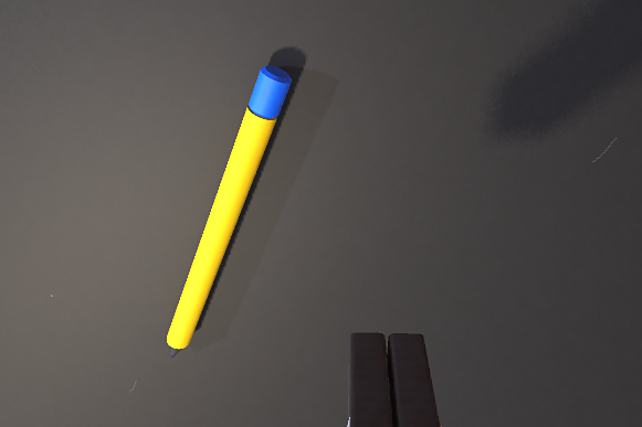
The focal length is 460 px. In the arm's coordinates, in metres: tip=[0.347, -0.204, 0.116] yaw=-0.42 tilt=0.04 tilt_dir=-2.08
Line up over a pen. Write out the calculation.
Pen: at (229, 201)
Spot straight below the gripper: (374, 215)
Error right in the image ≈ -0.047 m
Error up in the image ≈ 0.011 m
Image right, in the arm's axes = (cos(yaw), sin(yaw)) = (cos(-0.42), sin(-0.42)) = (0.913, -0.408)
Image up, in the arm's axes = (-sin(yaw), cos(yaw)) = (0.408, 0.913)
Move = error right · image right + error up · image up = -0.047 · (0.913, -0.408) + 0.011 · (0.408, 0.913) = (-0.038, 0.029) m
New position = tip + move = (0.347, -0.204) + (-0.038, 0.029) = (0.309, -0.175) m
Distance to move = √((-0.038)² + 0.029²) = 0.048 m
Lined up before the move (within 0.02 m)? 0.048 ≥ 0.02, so no
